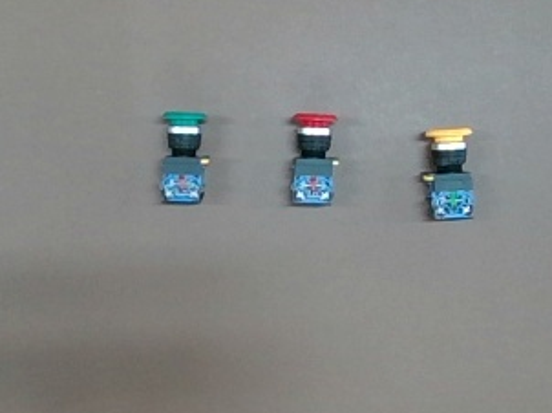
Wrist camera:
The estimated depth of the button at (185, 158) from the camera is 604 millimetres.
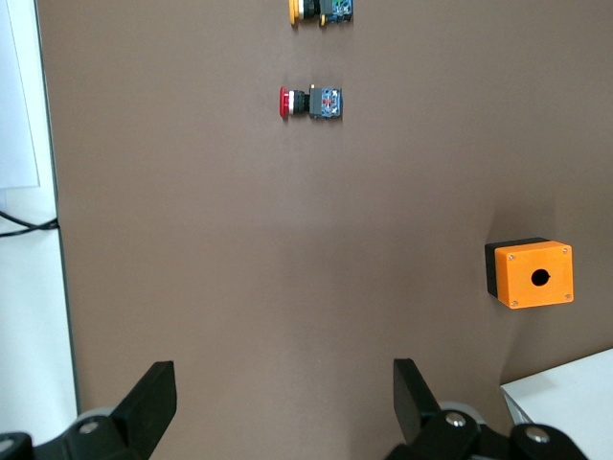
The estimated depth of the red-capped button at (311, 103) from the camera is 459 millimetres.
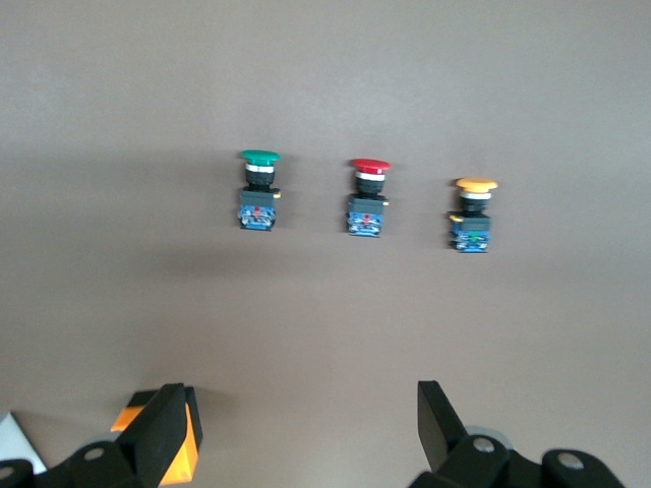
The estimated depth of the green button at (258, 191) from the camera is 390 millimetres.
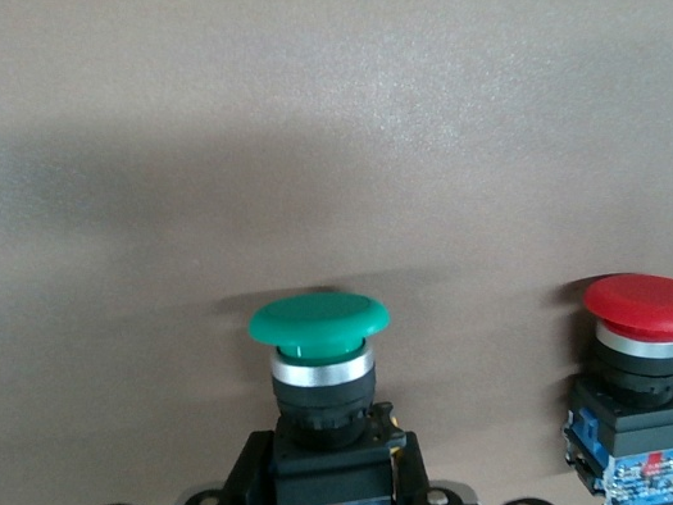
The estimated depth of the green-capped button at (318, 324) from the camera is 133 millimetres.
